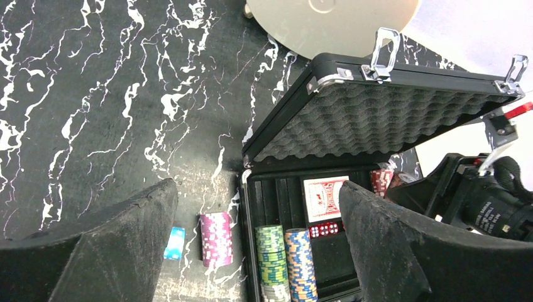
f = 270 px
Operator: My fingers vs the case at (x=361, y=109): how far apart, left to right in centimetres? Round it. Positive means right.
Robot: 11
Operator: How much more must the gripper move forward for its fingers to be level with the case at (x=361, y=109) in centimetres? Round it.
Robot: 15
